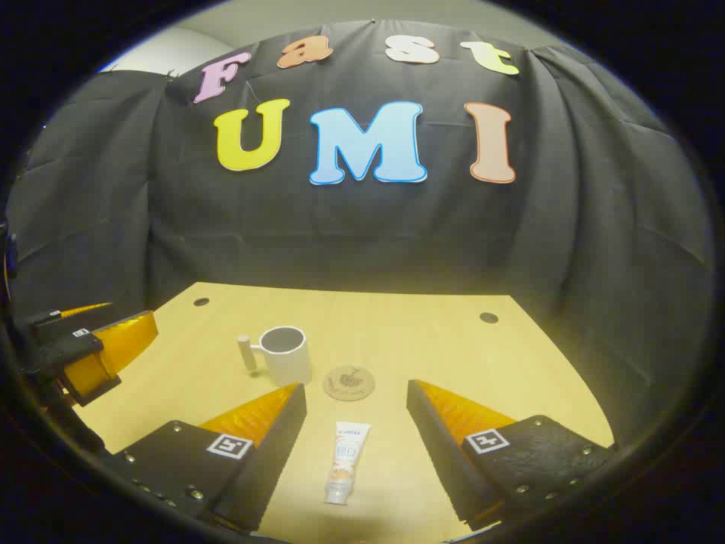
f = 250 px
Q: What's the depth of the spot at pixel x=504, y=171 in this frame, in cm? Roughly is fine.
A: 58 centimetres
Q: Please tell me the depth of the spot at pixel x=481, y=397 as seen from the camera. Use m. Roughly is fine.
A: 0.29 metres
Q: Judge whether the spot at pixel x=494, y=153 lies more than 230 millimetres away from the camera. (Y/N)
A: Y
